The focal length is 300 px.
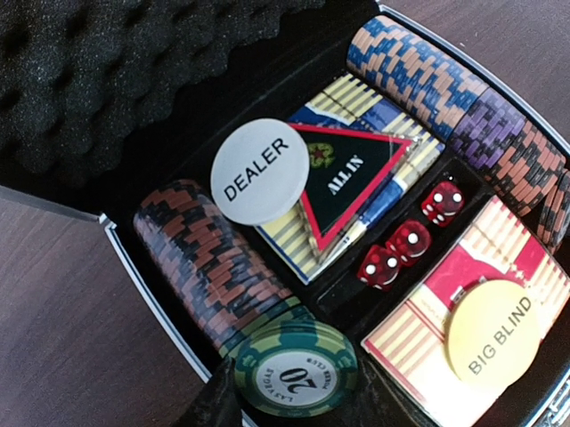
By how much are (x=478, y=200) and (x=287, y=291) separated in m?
0.097

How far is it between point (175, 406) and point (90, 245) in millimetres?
115

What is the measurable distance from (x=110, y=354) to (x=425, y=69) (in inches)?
9.09

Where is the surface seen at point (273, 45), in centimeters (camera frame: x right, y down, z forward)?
(-0.9, -8.9, 13.3)

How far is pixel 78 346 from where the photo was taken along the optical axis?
0.151 meters

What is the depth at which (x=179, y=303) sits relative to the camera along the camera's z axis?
11.8cm

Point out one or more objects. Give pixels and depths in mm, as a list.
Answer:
- green chip (297, 366): 83 mm

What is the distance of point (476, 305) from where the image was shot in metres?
0.102

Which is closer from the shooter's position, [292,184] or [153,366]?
[292,184]

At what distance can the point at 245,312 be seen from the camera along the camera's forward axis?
10.1 cm

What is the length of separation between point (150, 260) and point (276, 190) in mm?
66

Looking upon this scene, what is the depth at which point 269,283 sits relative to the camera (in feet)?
0.361

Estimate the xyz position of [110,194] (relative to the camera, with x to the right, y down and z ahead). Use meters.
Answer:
(-0.086, -0.013, 0.124)

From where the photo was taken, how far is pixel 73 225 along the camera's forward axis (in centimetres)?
17.5

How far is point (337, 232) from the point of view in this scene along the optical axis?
111mm

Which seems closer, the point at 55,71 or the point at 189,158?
the point at 55,71

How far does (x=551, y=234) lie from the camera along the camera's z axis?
0.103 meters
